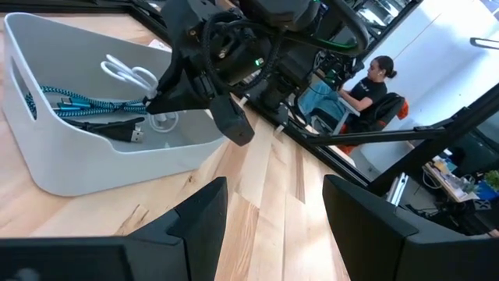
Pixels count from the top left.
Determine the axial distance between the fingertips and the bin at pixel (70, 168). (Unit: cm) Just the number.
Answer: 6.7
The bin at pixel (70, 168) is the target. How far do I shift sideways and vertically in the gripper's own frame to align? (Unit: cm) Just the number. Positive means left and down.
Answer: [14.2, 2.4]
